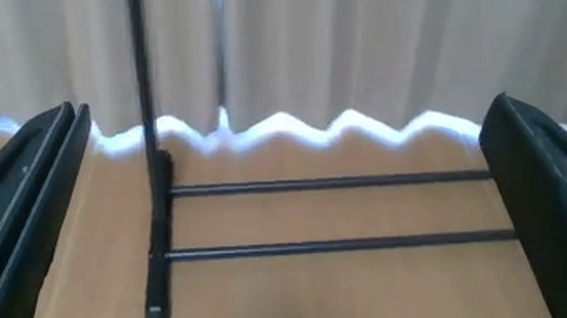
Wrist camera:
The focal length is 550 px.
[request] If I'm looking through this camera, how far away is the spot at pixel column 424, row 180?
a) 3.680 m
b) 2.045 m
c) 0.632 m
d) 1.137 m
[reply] d
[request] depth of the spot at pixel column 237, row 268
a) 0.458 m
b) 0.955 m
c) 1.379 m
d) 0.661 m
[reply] b
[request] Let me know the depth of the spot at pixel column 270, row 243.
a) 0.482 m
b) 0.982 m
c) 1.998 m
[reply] b
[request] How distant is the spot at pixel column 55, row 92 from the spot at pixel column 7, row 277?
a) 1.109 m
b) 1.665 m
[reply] a
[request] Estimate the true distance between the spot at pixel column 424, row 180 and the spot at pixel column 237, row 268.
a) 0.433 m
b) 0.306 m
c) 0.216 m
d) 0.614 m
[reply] a
